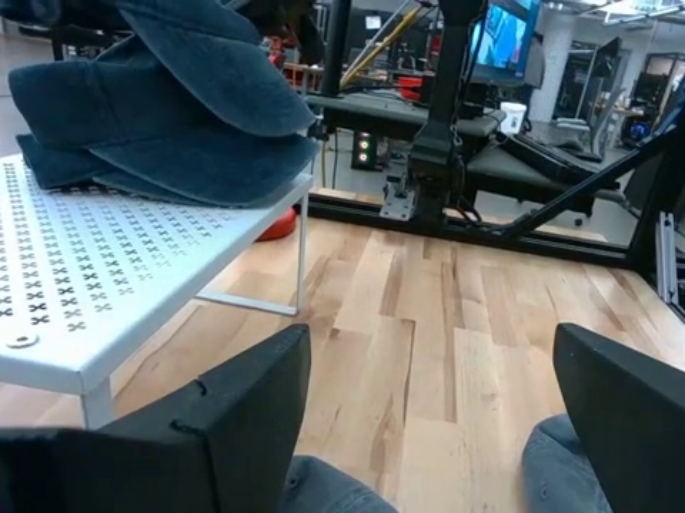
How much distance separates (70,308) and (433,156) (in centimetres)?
59.2

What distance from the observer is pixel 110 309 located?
21.2 cm

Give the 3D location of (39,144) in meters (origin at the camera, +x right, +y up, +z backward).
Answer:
(-0.209, 0.078, -0.343)

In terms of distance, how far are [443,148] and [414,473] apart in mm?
516

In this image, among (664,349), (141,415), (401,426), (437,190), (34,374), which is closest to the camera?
(141,415)

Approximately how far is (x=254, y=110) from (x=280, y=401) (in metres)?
0.301

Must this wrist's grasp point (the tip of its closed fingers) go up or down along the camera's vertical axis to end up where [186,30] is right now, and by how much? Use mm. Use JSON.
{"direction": "up", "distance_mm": 176}

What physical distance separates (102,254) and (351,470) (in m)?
0.204

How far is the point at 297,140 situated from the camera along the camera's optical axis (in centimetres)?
39.6

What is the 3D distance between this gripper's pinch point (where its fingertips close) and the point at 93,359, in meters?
0.138

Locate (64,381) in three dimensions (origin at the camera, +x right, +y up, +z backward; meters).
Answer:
(-0.101, -0.046, -0.180)

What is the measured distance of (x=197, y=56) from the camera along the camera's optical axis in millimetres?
332

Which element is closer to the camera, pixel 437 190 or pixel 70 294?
pixel 70 294

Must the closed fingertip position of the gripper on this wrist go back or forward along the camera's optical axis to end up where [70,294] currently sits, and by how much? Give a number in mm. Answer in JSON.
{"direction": "forward", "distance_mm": 112}

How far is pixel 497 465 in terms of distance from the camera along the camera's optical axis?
0.316 metres

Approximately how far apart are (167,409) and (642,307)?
0.659 meters

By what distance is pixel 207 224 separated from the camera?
30.7 centimetres

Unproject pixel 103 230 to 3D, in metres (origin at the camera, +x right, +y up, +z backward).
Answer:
(-0.139, 0.016, -0.288)

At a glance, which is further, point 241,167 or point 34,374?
point 241,167

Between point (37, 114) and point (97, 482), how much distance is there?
1.145 feet

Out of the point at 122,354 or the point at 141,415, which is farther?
the point at 122,354

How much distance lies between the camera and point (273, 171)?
14.62 inches

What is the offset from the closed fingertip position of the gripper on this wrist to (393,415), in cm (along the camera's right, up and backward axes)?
(1.8, -10.2, -24.4)

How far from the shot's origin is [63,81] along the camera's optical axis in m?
0.317

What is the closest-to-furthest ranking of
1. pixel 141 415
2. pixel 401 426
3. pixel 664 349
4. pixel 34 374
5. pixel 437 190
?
pixel 141 415 → pixel 34 374 → pixel 401 426 → pixel 664 349 → pixel 437 190

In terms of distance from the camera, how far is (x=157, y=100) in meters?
0.337

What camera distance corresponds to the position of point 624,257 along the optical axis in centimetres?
75.8
